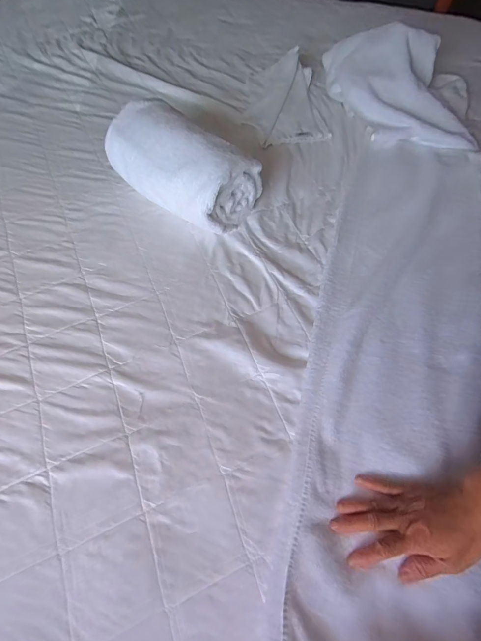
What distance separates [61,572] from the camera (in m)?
0.380

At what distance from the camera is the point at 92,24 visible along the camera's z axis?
1.063 metres

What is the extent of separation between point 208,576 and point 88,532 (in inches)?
6.01

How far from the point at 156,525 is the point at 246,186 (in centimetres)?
54.4

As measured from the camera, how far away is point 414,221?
2.170 feet

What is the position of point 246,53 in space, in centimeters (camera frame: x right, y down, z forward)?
(1.7, -76.1, 99.3)

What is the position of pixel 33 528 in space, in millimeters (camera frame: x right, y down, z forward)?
(-250, 251, 399)

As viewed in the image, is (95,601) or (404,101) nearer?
(95,601)

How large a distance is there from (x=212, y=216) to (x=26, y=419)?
420 millimetres

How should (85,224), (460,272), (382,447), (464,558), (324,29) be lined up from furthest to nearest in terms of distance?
(324,29) → (85,224) → (460,272) → (382,447) → (464,558)

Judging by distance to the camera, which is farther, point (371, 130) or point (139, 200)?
point (371, 130)

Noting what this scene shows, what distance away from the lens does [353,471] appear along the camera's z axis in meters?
0.431

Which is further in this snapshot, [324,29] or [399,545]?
[324,29]

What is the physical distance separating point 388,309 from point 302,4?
118.1cm

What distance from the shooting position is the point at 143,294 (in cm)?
57.2

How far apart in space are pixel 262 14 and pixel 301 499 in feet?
4.419

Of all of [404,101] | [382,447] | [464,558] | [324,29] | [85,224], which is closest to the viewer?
[464,558]

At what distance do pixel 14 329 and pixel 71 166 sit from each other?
0.401m

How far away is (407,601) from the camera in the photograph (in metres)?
0.360

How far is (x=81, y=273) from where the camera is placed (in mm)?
592

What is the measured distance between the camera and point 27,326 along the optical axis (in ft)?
1.755

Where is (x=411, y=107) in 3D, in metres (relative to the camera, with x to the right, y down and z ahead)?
(0.369, -0.457, 0.752)

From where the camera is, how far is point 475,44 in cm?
98.2
